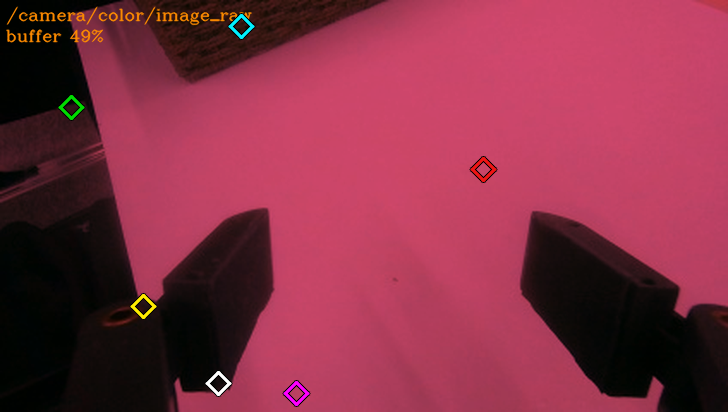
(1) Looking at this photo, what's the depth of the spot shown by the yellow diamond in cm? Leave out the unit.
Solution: 6.8
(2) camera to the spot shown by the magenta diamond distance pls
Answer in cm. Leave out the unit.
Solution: 17.4
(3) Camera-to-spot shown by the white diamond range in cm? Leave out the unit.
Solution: 7.1
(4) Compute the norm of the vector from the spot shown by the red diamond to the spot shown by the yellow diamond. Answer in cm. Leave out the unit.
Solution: 21.3
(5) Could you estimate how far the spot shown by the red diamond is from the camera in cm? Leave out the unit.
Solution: 24.0
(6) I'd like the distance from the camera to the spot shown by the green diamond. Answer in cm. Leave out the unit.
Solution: 127.8
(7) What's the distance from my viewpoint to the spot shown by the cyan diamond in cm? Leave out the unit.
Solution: 30.6
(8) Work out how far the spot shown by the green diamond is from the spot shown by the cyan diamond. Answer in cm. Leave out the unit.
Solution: 134.3
